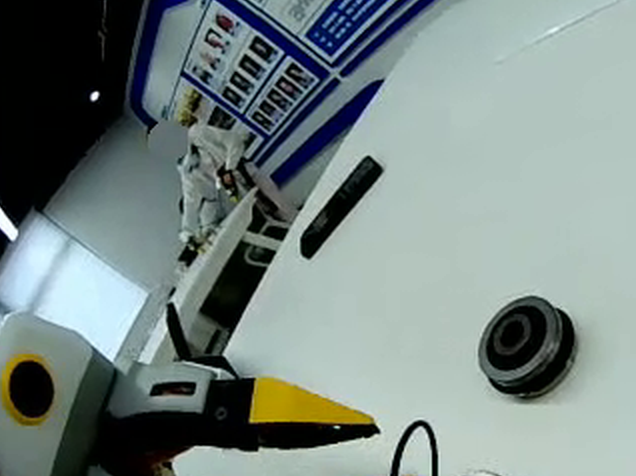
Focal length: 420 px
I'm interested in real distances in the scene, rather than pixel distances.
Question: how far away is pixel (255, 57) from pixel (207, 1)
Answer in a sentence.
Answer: A straight line from pixel (207, 1) to pixel (255, 57) would be 0.58 m long.

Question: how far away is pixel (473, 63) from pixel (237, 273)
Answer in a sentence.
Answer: A straight line from pixel (237, 273) to pixel (473, 63) would be 1.96 m long.

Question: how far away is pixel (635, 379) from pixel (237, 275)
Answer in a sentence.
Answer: A straight line from pixel (237, 275) to pixel (635, 379) would be 2.29 m long.

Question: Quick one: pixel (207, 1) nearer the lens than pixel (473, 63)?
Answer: No.

